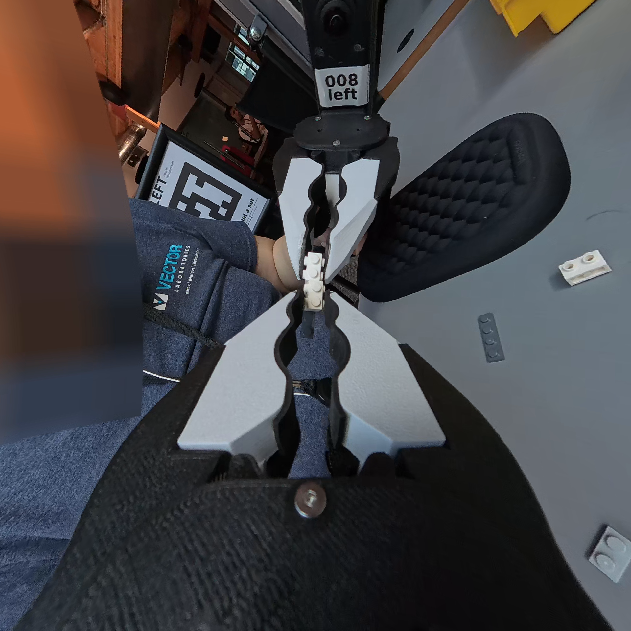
Prompt: I'd like the distance from the camera to the blue shirt at (211, 273).
A. 216 mm
B. 335 mm
C. 140 mm
Response: B. 335 mm

Prompt: Which is at a greater distance from the camera, the surface at (360, 45) or the surface at (430, 45)?
A. the surface at (430, 45)
B. the surface at (360, 45)
Response: A. the surface at (430, 45)

Prompt: I want to know how far the surface at (339, 11) is from the camera.
A. 156 mm
B. 494 mm
C. 277 mm
Response: A. 156 mm

Prompt: Report the depth value at the surface at (95, 10).
A. 18489 mm
B. 3820 mm
C. 40676 mm
D. 8404 mm
Response: B. 3820 mm

